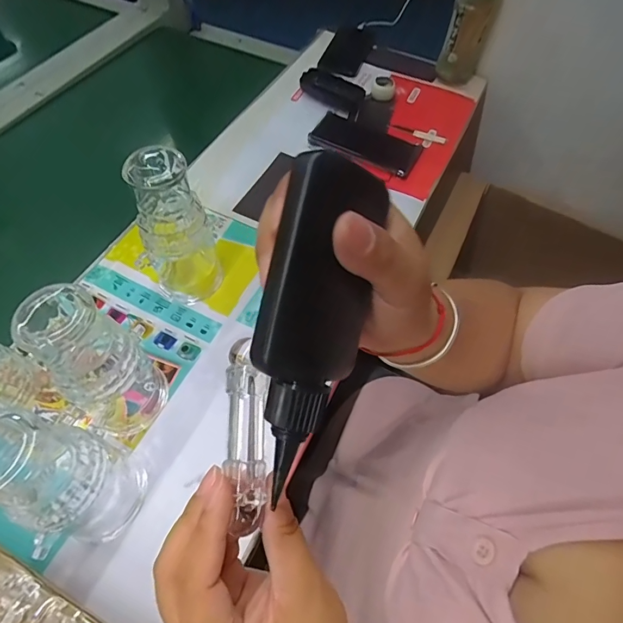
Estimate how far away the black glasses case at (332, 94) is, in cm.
69.7
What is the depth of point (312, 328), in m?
0.160
